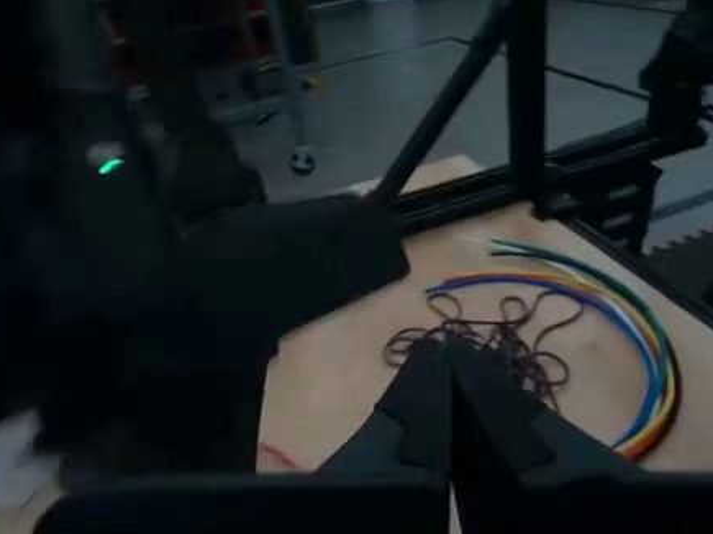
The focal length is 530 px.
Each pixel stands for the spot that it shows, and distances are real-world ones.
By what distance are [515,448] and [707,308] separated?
18.46 inches

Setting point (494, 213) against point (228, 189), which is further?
point (494, 213)

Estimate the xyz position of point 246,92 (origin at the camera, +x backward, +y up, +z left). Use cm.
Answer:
(-351.1, 113.1, 70.0)

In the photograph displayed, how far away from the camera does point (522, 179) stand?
2.117ft

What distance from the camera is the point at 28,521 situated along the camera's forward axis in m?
0.398

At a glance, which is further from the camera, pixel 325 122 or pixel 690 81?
pixel 325 122

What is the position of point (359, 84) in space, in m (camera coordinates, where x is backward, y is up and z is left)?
(-3.828, 1.313, -0.033)

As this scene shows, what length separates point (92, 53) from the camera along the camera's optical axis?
0.156 meters

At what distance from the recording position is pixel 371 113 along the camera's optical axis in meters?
3.239

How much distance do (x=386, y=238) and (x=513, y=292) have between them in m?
0.408

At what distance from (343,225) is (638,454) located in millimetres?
315

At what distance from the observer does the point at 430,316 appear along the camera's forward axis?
0.502 m

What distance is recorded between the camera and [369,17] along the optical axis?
16.647ft

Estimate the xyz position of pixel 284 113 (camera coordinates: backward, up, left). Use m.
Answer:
(-3.486, 0.990, 0.456)

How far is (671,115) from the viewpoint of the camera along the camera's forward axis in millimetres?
674

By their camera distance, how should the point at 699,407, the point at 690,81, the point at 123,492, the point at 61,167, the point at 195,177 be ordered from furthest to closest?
the point at 690,81
the point at 195,177
the point at 699,407
the point at 61,167
the point at 123,492

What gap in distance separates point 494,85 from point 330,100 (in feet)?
3.635

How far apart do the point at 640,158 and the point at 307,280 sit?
0.701 meters

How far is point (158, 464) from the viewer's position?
151 mm

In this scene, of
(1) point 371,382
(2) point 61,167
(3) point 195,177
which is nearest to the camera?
(2) point 61,167

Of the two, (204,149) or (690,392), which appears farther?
(204,149)

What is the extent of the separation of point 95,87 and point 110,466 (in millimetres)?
104

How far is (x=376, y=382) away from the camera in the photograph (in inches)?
17.47
